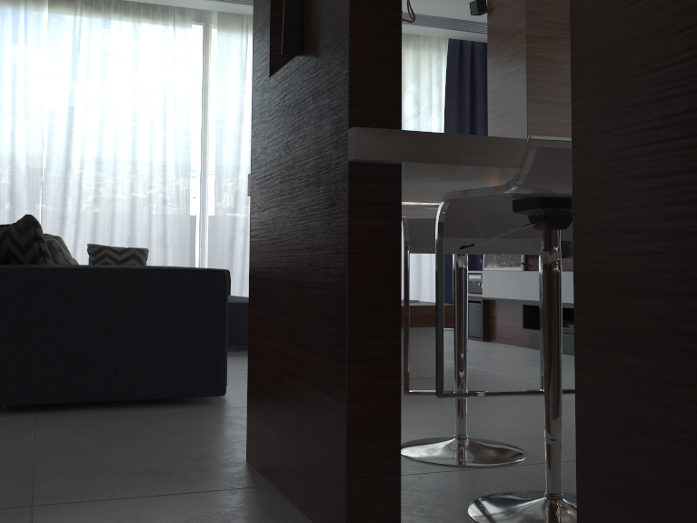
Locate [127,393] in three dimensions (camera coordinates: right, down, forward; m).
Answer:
(-0.79, 0.47, 2.87)

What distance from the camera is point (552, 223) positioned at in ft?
5.50

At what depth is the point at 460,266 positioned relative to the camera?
7.43 feet

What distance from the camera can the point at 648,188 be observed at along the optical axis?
2.46ft

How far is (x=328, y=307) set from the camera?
156cm

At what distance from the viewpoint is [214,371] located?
2.99 metres

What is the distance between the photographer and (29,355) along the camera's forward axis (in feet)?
9.03

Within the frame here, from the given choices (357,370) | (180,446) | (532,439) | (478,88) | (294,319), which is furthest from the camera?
(478,88)

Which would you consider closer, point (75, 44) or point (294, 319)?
point (294, 319)

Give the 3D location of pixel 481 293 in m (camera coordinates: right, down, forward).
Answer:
(1.02, 0.24, 6.26)

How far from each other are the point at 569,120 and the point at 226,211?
8.83 feet

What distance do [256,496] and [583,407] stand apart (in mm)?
1128

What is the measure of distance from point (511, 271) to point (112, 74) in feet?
11.0

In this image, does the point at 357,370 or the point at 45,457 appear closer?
the point at 357,370

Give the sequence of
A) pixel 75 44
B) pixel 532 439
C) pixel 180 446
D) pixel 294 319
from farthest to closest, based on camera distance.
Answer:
pixel 75 44 → pixel 532 439 → pixel 180 446 → pixel 294 319

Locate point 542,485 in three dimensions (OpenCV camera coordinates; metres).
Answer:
(0.45, 0.52, 1.94)

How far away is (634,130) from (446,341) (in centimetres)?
510

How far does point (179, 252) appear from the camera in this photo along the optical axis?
6263 mm

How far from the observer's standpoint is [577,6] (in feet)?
2.77

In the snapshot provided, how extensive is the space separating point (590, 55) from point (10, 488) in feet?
5.26

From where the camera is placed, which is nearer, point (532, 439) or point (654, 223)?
point (654, 223)

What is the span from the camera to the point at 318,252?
1616mm

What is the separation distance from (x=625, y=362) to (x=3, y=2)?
6.08 meters
